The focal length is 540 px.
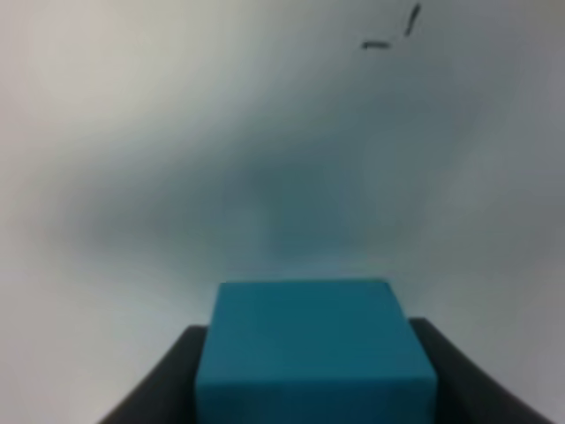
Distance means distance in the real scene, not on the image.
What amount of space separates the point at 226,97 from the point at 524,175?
0.298ft

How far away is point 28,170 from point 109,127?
0.080 feet

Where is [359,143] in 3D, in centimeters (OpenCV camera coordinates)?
(2.1, -2.0, 15.2)

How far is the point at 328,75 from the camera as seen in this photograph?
144mm

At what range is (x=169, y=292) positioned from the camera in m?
0.167

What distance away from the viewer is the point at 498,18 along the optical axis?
0.465 ft

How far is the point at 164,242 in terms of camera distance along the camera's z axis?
160 millimetres

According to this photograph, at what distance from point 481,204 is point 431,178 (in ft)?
0.061

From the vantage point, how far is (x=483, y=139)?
155 mm

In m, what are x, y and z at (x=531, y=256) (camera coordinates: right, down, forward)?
(0.079, 0.014, 0.173)

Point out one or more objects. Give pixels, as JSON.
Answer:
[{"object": "light blue matte cube", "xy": [313, 353]}]

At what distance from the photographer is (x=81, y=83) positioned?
5.51 inches

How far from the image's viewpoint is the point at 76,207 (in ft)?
0.502

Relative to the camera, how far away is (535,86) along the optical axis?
5.92 inches

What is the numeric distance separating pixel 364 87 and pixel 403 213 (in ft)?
0.132
